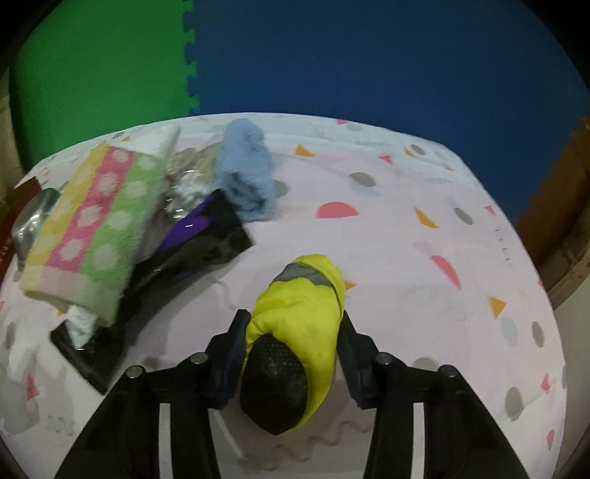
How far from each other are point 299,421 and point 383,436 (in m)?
0.04

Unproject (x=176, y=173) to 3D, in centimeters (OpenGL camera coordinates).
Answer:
(-9.1, 6.4, -15.6)

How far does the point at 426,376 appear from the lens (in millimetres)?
64

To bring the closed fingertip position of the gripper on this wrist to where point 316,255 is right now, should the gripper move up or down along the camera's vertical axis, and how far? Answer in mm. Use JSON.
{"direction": "up", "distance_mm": 36}

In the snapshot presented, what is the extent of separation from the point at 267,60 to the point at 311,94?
0.11m

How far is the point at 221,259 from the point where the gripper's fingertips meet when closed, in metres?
0.06

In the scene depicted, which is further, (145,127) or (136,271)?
(145,127)

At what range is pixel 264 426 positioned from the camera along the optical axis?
0.257 ft

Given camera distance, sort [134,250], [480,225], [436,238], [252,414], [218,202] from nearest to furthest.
[252,414] → [134,250] → [218,202] → [436,238] → [480,225]

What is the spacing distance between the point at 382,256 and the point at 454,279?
0.240ft

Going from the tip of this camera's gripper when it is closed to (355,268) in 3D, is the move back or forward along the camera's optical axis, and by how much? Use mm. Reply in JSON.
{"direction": "forward", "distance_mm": 30}

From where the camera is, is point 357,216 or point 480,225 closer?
point 357,216

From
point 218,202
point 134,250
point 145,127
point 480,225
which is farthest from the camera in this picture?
point 145,127

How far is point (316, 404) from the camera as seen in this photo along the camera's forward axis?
0.254ft

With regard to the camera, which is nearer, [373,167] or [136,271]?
[136,271]

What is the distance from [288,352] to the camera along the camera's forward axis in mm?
85

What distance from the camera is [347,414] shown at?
0.10m

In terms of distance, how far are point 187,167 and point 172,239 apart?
7.3 centimetres

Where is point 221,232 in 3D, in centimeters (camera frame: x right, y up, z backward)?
(-4.4, 1.4, -13.8)

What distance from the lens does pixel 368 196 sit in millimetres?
218

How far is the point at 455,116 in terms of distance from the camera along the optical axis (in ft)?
1.05

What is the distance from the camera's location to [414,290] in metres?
0.15

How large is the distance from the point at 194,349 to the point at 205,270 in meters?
0.06

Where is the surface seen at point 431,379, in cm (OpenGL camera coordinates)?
(5.1, -4.6, -6.2)

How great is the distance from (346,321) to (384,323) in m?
0.05

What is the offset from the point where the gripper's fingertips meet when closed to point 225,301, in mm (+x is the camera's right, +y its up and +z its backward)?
(-42, 7, -7)

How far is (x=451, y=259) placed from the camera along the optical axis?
6.83 inches
